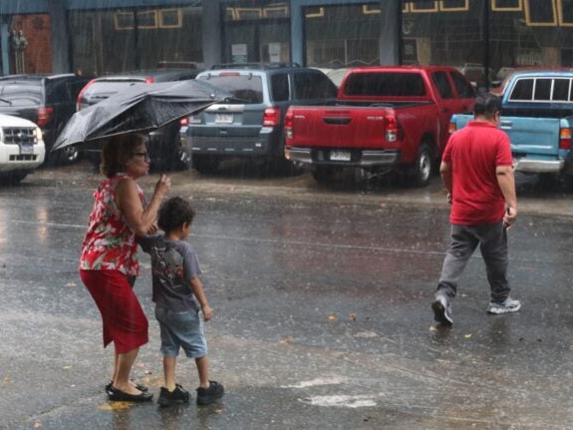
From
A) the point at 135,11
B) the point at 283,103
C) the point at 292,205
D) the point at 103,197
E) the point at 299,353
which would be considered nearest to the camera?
the point at 103,197

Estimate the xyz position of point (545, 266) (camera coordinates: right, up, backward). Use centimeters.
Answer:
(245, -49, -1055)

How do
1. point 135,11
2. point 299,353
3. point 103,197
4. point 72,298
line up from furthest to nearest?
point 135,11 → point 72,298 → point 299,353 → point 103,197

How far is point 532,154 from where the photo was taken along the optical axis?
15.5 meters

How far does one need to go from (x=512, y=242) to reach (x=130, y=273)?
21.7 ft

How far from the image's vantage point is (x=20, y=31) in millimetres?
28609

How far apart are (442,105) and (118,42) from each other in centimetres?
1172

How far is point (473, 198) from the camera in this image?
27.7 feet

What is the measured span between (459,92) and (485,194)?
10.7 meters

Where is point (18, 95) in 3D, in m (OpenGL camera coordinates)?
(-4.98, 2.22, -20.77)

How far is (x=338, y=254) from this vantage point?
11.3 meters

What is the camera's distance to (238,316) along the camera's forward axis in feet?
28.5

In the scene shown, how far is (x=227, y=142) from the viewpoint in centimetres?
1837

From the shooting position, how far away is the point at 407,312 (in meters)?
8.76

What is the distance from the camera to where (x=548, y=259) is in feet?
35.8

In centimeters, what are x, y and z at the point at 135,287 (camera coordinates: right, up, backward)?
(-133, -64, -982)

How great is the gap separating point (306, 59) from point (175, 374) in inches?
713

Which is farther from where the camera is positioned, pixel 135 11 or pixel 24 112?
pixel 135 11

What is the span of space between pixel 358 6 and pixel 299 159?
7999mm

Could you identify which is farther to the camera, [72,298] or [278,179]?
[278,179]

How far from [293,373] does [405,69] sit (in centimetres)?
1147

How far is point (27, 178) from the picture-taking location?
64.3 feet
